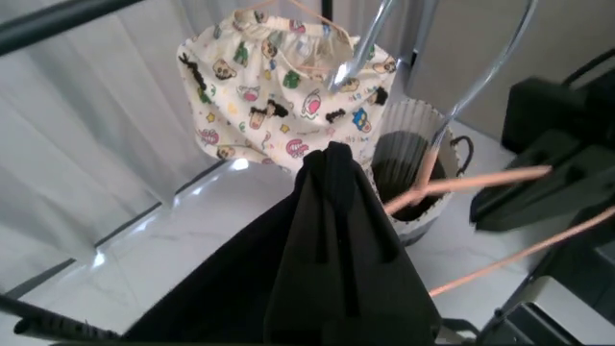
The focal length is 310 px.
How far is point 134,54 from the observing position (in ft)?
3.497

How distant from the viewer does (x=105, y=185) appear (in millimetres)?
1293

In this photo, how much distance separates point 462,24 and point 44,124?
1720mm

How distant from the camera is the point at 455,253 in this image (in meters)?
1.277

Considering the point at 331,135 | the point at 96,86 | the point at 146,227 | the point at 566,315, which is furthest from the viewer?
the point at 146,227

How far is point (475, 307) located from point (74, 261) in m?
1.642

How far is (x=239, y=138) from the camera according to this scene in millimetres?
775

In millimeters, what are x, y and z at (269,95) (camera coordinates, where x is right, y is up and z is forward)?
(-75, 164, 649)

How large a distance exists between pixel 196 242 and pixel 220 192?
269 millimetres

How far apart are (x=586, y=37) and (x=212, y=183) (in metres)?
1.666

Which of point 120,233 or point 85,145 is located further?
point 120,233

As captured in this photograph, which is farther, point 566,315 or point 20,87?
point 20,87

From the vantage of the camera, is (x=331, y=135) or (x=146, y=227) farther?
(x=146, y=227)

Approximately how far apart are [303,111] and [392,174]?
0.888m

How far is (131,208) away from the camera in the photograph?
1.419 m

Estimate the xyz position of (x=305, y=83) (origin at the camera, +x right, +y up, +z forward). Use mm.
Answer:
(-1, 178, 609)

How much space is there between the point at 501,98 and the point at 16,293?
228.4 cm

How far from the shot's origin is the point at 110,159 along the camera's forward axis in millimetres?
1231

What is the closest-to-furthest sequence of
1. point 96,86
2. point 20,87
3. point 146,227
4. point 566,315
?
point 566,315 → point 20,87 → point 96,86 → point 146,227

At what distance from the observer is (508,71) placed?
54.62 inches

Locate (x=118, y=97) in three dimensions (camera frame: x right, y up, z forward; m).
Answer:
(-0.684, 0.280, 1.125)

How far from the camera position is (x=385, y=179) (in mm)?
1422

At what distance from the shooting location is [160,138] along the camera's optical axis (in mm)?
1345
